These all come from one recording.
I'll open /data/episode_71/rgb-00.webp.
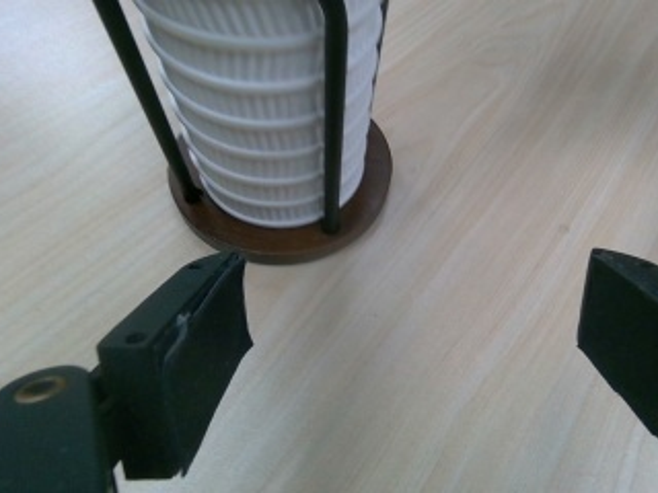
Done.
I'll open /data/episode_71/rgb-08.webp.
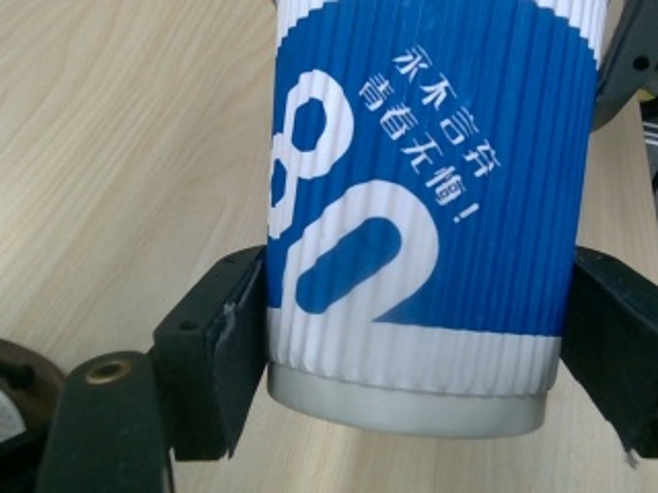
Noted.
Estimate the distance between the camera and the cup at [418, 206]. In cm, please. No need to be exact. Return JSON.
{"value_cm": 6}

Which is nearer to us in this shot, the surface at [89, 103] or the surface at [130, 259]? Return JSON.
{"value": "surface at [130, 259]"}

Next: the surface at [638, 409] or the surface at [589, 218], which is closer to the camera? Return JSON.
{"value": "surface at [638, 409]"}

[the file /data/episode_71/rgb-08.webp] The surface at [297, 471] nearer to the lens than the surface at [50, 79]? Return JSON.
{"value": true}

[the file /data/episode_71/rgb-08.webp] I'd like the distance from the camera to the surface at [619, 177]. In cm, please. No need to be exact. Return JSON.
{"value_cm": 25}

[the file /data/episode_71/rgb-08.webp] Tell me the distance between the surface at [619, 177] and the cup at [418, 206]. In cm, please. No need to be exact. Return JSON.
{"value_cm": 25}

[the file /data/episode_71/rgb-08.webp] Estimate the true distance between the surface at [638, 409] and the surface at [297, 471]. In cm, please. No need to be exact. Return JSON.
{"value_cm": 14}

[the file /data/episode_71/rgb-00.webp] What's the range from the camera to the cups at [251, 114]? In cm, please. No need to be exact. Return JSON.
{"value_cm": 15}

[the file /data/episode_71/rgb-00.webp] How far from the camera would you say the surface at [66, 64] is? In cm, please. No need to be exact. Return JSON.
{"value_cm": 27}

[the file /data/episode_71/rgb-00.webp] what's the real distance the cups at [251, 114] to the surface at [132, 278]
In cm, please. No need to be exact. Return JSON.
{"value_cm": 10}

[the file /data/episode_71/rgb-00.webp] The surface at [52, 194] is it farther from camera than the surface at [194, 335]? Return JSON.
{"value": true}

